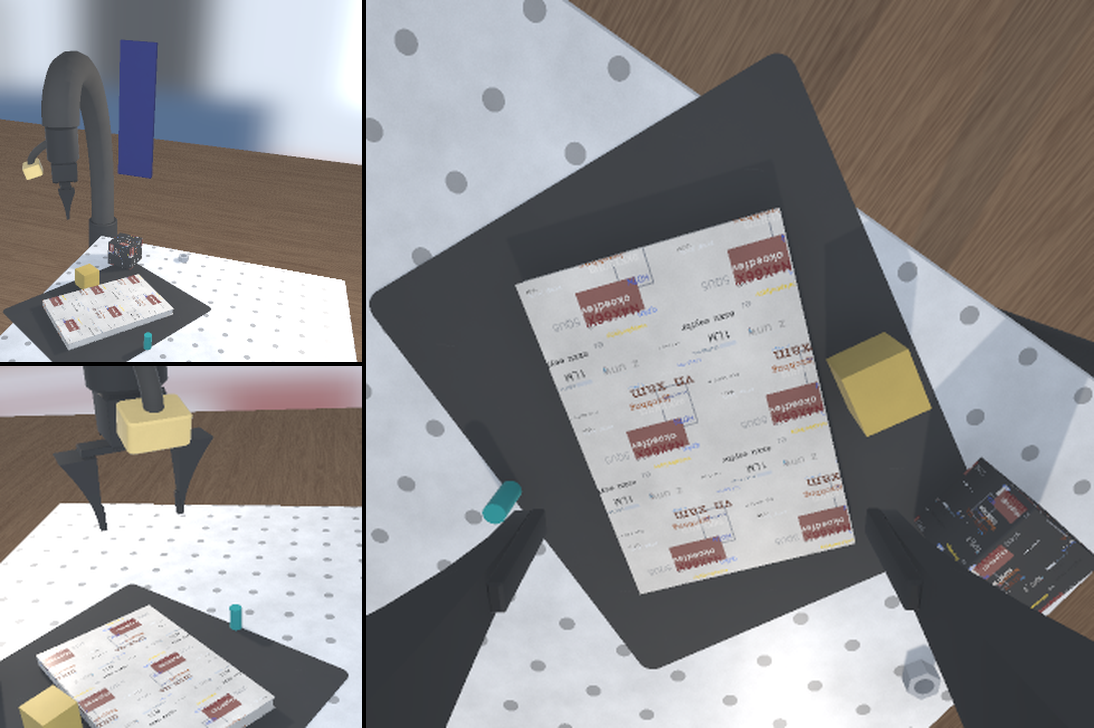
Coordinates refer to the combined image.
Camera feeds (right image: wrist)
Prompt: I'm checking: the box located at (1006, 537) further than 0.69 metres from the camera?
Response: No

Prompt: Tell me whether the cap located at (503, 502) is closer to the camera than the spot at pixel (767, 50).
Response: Yes

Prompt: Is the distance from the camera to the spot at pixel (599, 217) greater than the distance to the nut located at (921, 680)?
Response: No

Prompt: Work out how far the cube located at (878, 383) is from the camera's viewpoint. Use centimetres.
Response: 30.3 centimetres

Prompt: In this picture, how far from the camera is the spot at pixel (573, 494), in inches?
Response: 14.4 inches

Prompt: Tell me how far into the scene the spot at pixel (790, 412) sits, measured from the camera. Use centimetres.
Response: 33.7 centimetres

